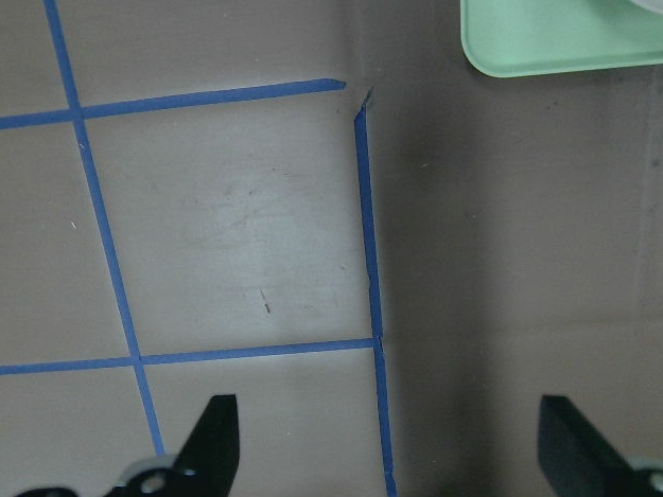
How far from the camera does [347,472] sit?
1.715 feet

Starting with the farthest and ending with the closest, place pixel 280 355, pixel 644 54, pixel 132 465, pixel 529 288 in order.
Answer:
1. pixel 132 465
2. pixel 280 355
3. pixel 529 288
4. pixel 644 54

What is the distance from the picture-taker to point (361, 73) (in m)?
0.41

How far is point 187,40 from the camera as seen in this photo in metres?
0.41

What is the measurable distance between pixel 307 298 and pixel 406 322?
0.323ft

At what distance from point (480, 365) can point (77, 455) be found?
438 mm

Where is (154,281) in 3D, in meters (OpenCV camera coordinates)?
(-0.169, 0.031, 0.470)

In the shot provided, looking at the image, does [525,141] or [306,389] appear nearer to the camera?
[525,141]

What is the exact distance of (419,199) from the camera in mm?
435

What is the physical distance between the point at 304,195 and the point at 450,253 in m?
0.14

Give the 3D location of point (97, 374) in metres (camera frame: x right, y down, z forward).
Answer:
(-0.239, 0.129, 0.503)

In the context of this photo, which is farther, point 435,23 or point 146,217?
point 146,217

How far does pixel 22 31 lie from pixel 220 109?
17.5 centimetres

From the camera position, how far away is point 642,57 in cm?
39.1

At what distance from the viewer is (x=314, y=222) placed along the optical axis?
0.45m

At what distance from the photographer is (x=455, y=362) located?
480 millimetres

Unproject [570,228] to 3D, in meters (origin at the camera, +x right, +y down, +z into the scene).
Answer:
(0.213, -0.018, 0.435)

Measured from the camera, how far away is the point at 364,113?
0.42 meters

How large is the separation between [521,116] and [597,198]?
101 mm

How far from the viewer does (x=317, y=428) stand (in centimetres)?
50.9

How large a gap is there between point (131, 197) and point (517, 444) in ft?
1.48

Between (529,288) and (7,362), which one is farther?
(7,362)

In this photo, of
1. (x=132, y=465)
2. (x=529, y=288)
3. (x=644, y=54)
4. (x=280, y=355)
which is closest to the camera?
(x=644, y=54)
